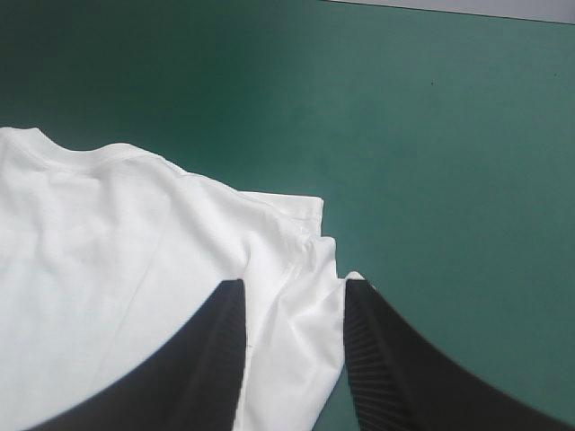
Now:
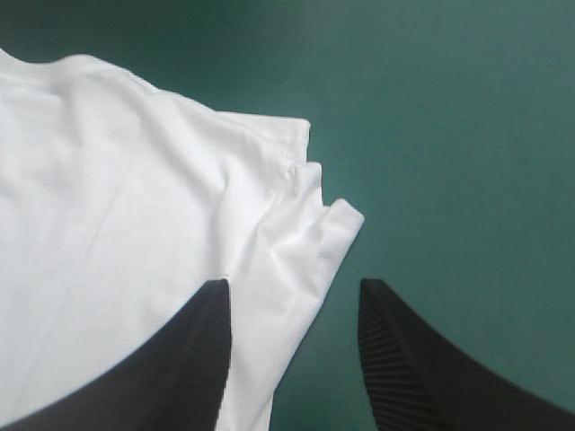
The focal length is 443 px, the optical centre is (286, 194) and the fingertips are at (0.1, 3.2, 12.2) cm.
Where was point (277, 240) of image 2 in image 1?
[296, 311]
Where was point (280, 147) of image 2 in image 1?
[297, 223]
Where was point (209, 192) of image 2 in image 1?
[233, 266]
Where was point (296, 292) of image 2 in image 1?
[315, 363]
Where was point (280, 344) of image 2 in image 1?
[301, 415]
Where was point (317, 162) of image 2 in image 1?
[331, 236]
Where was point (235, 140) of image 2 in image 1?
[256, 217]
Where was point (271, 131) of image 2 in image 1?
[288, 208]
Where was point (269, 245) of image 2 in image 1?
[289, 317]
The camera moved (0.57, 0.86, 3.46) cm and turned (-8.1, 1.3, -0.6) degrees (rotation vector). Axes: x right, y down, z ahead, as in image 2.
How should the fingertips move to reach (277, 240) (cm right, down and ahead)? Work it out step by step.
Same point in image 1: (296, 311)
Lens distortion: small
Without the rotation = (296, 311) rotated by (8.1, -1.3, 0.6) degrees = (285, 246)
Parallax in x = 285 − 277 = 8 px, too small to triangulate
Depth by eye ≈ 33.0 cm
Right of the camera = (x − centre x) × depth / focal length = (277 − 286) × 33.0 / 443 = -0.7 cm
Down from the camera = (y − centre y) × depth / focal length = (240 − 194) × 33.0 / 443 = 3.4 cm
Offset = (right, down, depth) − fingertips = (-0.7, 3.4, 33.0) − (0.1, 3.2, 12.2) = (-0.8, 0.2, 20.8) cm
Between the fingers? no
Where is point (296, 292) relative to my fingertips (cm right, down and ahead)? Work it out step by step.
Same point in image 1: (315, 363)
Lens distortion: small
Without the rotation = (315, 363) rotated by (8.1, -1.3, 0.6) degrees = (303, 295)
Parallax in x = 303 − 296 = 7 px, too small to triangulate
Depth by eye ≈ 31.0 cm
Right of the camera = (x − centre x) × depth / focal length = (296 − 286) × 31.0 / 443 = 0.7 cm
Down from the camera = (y − centre y) × depth / focal length = (292 − 194) × 31.0 / 443 = 6.9 cm
Offset = (right, down, depth) − fingertips = (0.7, 6.9, 31.0) − (0.1, 3.2, 12.2) = (0.6, 3.7, 18.8) cm
Between the fingers? no
